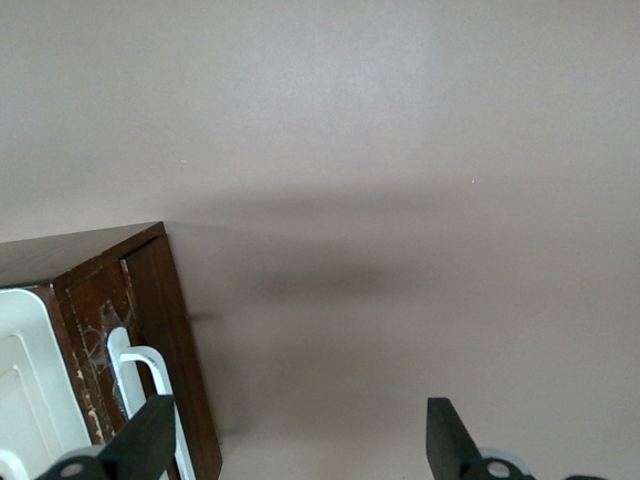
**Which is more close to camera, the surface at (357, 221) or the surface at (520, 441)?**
The surface at (357, 221)

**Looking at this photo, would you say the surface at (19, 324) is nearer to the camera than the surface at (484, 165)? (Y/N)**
Y

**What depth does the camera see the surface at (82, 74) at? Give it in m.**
~0.465 meters

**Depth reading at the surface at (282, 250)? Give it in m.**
~0.515 meters

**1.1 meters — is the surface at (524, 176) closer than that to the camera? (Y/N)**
Y

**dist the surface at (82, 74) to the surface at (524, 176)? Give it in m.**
~0.498 meters

